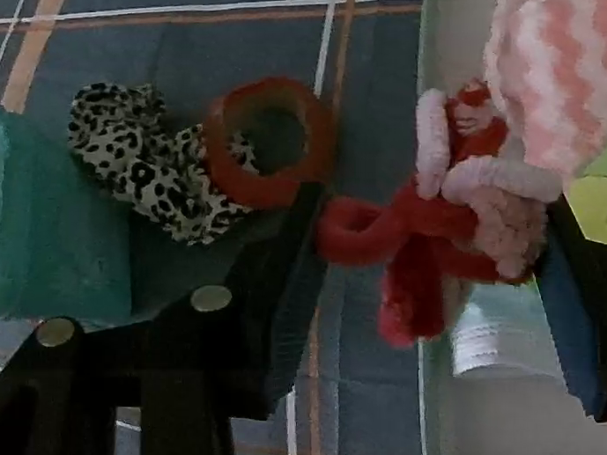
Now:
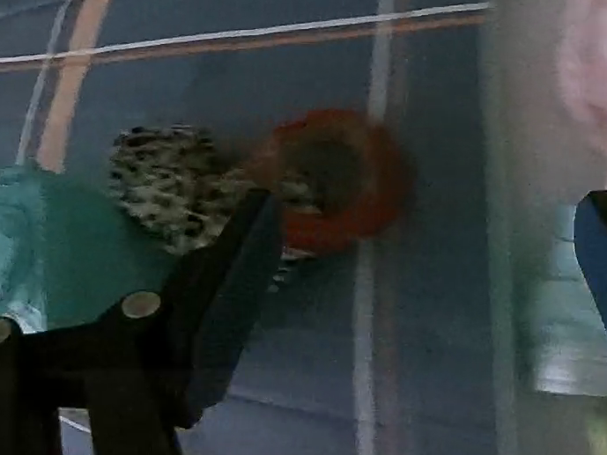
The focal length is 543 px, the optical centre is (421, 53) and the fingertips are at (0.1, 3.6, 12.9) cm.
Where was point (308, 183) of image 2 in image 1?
[251, 145]
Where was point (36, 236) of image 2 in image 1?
out of view
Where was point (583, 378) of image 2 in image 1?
[499, 350]
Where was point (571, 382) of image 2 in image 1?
[488, 354]
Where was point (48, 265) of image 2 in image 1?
[5, 200]
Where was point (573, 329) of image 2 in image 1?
[494, 305]
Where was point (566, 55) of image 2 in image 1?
[490, 43]
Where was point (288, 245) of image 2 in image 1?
[228, 199]
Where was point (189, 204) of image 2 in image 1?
[140, 155]
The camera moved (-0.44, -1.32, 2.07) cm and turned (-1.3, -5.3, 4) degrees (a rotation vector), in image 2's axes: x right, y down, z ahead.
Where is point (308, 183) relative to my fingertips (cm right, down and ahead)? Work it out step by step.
In image 1: (251, 145)
Lens distortion: small
With the camera's turn undone = (251, 145) rotated by (1.3, 5.3, -4) degrees = (311, 140)
Parallax in y = 140 - 183 = -43 px
Pixels from centre = 140 - 53 = 87 px
Depth = (focal length * move down - pixels from centre * move ahead) / parallax = (543 * (-1.32) - 87 * 2.07) / (-43) = (-716.76 - 180.09) / (-43) = -896.85 / (-43) = 20.9 cm
Right of the camera ~ -4.5 cm
Down from the camera ~ 5.2 cm
From the fingertips = (right, down, depth) - fingertips = (-4.5, 5.2, 20.9) - (0.1, 3.6, 12.9) = (-4.6, 1.6, 8.0) cm
Is that point where the fingertips would close? no
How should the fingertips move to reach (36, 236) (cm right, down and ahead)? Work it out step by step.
In image 1: out of view, so can't triangulate
Depth by eye ~ 14.5 cm
Right of the camera ~ -13.3 cm
Down from the camera ~ 6.3 cm
From the fingertips = (right, down, depth) - fingertips = (-13.3, 6.3, 14.5) - (0.1, 3.6, 12.9) = (-13.4, 2.7, 1.6) cm
Is that point where the fingertips would close? no
